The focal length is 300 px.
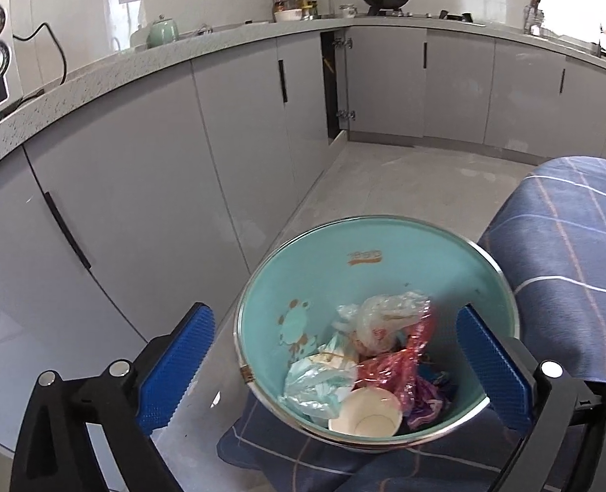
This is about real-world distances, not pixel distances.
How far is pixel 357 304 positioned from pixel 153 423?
0.310 m

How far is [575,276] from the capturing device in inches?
6.81

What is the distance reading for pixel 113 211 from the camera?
457 millimetres

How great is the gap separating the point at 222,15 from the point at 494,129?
5.403 feet

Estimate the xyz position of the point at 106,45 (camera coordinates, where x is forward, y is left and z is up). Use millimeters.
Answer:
(735, 741, 690)

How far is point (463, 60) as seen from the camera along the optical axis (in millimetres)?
1206

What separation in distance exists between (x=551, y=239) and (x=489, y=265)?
0.074 m

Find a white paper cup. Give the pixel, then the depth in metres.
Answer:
(366, 412), 0.261 metres

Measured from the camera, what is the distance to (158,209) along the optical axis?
56.0 cm

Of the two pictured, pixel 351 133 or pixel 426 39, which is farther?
pixel 351 133

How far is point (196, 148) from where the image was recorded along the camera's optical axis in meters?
0.623

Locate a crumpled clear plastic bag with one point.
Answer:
[381,317]

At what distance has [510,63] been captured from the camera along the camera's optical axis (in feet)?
3.575

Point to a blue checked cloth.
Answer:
(592, 253)

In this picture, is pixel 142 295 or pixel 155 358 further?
pixel 142 295

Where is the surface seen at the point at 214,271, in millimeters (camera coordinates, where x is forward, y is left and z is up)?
(789, 238, -70)

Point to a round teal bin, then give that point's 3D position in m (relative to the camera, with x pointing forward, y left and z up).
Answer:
[314,263], at (0.314, -0.012, -0.018)

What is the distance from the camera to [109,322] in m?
0.477

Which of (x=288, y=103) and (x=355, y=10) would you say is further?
(x=355, y=10)

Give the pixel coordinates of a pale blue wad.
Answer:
(314, 383)

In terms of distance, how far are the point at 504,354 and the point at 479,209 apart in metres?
1.387

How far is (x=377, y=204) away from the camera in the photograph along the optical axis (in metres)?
1.319
